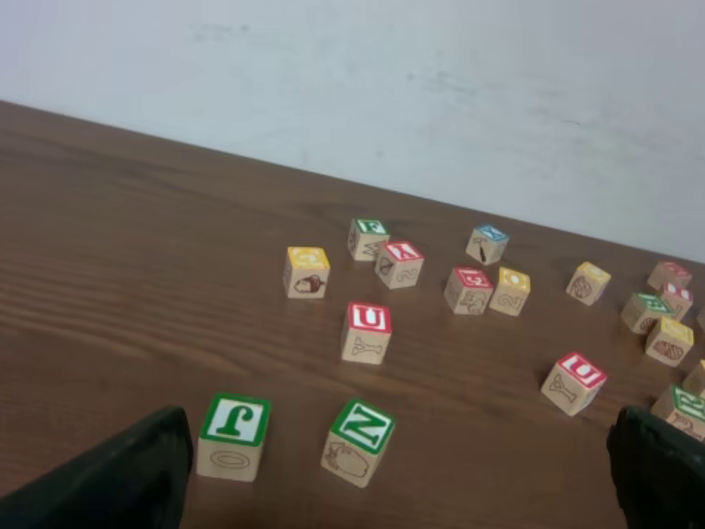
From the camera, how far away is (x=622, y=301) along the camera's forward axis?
49.5cm

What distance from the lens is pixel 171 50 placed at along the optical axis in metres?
0.55

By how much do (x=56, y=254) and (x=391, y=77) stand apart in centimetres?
37.9

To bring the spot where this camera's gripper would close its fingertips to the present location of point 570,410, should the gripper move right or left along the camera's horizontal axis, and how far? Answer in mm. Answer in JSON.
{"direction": "right", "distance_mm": 151}

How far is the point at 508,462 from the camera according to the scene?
0.963 feet

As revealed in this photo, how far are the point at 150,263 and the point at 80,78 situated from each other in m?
0.32

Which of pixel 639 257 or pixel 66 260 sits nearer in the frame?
pixel 66 260

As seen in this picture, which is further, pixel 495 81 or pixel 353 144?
pixel 353 144

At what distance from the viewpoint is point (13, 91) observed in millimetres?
592

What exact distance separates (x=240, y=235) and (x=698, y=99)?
548mm

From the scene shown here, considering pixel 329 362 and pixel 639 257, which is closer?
pixel 329 362

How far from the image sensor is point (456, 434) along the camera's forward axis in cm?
30.4

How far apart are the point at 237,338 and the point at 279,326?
0.03m

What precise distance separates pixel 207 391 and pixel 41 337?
109 millimetres

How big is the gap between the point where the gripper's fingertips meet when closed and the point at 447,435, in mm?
228

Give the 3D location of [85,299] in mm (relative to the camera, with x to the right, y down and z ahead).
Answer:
(-183, 24, 345)

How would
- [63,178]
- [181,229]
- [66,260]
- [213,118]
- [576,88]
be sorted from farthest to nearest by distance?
1. [213,118]
2. [576,88]
3. [63,178]
4. [181,229]
5. [66,260]

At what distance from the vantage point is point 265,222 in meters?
0.48

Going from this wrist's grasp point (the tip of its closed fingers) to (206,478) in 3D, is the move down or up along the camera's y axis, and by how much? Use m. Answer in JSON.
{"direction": "down", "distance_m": 0.076}

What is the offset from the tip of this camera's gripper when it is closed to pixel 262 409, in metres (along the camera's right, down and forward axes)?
(-0.055, 0.042, 0.162)

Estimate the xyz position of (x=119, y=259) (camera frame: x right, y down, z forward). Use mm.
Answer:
(-180, -4, 389)

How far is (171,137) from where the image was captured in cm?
60.7

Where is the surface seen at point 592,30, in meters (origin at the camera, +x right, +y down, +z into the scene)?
(0.266, -0.260, 0.503)

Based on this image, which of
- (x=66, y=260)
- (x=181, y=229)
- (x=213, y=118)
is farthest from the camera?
(x=213, y=118)

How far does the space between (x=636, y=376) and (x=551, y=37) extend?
1.219ft

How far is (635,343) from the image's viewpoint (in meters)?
0.43

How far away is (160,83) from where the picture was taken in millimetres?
573
